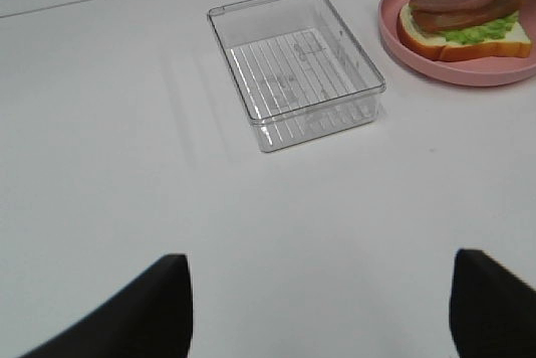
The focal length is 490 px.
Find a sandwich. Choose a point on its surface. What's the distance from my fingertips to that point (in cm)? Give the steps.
Where the fingertips would meet: at (319, 286), depth ≈ 12.1 cm
Sandwich: at (487, 31), depth ≈ 54.7 cm
Ahead = object depth - fingertip depth = 54.7 - 12.1 = 42.6 cm
Right of the fingertips ≈ 18.4 cm
Down from the fingertips ≈ -16.8 cm
Total distance = sqrt(ahead^2 + right^2 + down^2) = sqrt(42.6^2 + 18.4^2 + (-16.8)^2) = 49.4 cm
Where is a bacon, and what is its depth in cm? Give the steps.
Location: (507, 2)
Edge pixels: (417, 24), (520, 1)
Span in pixels = sqrt((520 - 417)^2 + (24 - 1)^2) = 106 px
Actual span ≈ 12.1 cm
Distance = focal length * actual span / span in pixels = 490 * 12.1 / 106 = 55.9 cm
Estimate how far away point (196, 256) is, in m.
0.403
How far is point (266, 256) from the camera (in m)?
0.402
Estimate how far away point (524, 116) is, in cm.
49.8
